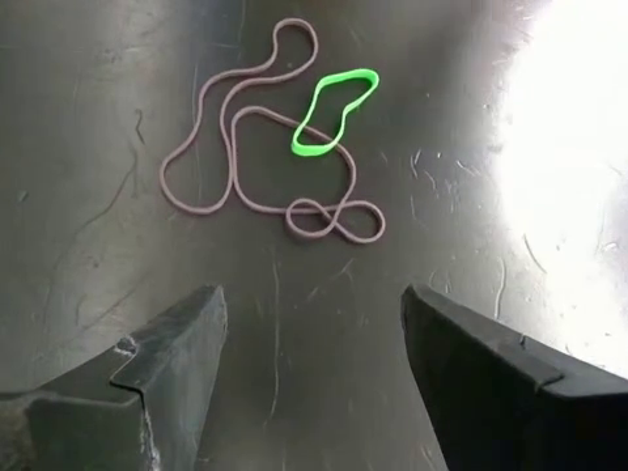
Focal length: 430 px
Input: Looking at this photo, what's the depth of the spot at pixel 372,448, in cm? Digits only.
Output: 20.3
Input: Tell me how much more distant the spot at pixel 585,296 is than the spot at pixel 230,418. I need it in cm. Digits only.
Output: 8.4
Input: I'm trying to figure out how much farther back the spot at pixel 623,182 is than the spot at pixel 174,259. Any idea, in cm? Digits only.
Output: 11.5
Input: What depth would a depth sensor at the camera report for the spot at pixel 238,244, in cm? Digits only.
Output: 20.9
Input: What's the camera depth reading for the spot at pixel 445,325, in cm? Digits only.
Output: 8.6
